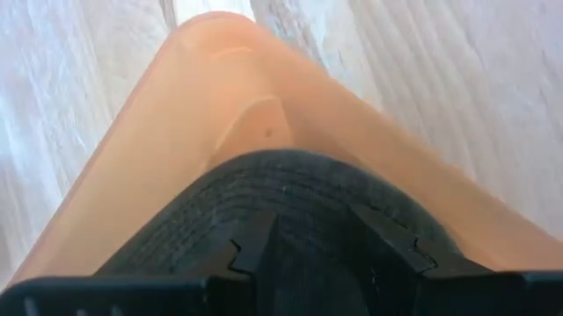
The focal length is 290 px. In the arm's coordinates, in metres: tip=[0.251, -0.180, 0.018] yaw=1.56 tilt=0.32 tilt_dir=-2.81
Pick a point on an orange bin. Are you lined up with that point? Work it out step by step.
Orange bin: at (202, 114)
Going straight down, the gripper lands at: (310, 205)
Gap right in the picture ~ -0.057 m
Gap up in the picture ~ 0.041 m
Picture right, in the arm's axes = (cos(yaw), sin(yaw)) = (cos(1.56), sin(1.56)) = (0.011, 1.000)
Picture up, in the arm's axes = (-sin(yaw), cos(yaw)) = (-1.000, 0.011)
Move = gap right * picture right + gap up * picture up = -0.057 * (0.011, 1.000) + 0.041 * (-1.000, 0.011) = (-0.042, -0.057) m
New position = tip + move = (0.251, -0.180) + (-0.042, -0.057) = (0.209, -0.237) m
Distance to move = sqrt((-0.042)**2 + (-0.057)**2) = 0.071 m
Lined up (within 0.02 m)? 0.071 >= 0.02, so no
